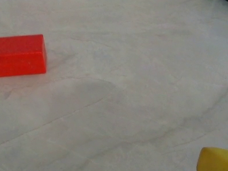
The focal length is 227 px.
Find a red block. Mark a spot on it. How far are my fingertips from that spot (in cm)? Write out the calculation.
Where the fingertips would meet: pixel (83, 161), depth ≈ 9.3 cm
Red block: pixel (13, 55), depth ≈ 20.9 cm
Ahead = object depth − fingertip depth = 20.9 − 9.3 = 11.6 cm
Right of the fingertips ≈ -6.4 cm
Down from the fingertips ≈ -5.4 cm
Distance = √(ahead² + right² + down²) = √(11.6² + (-6.4)² + (-5.4)²) = 14.3 cm
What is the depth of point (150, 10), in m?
0.309
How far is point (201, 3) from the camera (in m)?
0.319
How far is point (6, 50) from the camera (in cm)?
21.0
